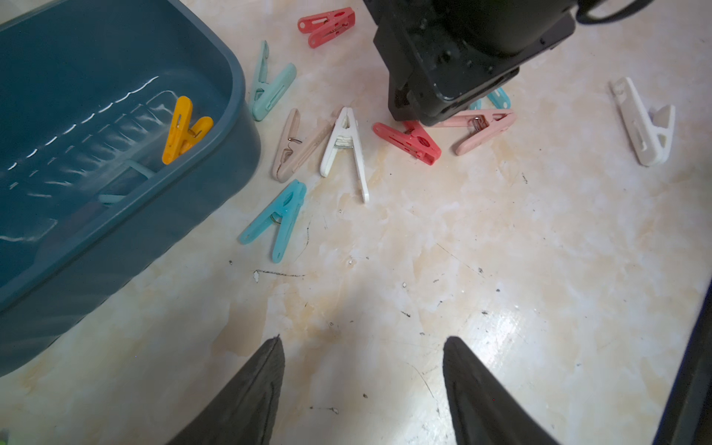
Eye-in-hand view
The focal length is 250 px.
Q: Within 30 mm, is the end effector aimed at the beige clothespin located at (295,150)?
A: no
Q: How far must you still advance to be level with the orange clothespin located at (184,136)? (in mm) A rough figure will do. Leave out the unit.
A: 132
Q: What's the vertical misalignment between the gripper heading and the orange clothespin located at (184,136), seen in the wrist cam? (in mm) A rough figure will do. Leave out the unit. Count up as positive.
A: 52
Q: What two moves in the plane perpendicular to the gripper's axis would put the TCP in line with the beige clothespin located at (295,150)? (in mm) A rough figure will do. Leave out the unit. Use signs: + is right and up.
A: -50, 40
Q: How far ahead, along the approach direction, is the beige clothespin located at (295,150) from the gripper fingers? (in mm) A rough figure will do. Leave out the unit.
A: 141
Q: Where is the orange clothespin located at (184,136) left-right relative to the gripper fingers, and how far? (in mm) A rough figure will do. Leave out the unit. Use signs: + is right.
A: -131
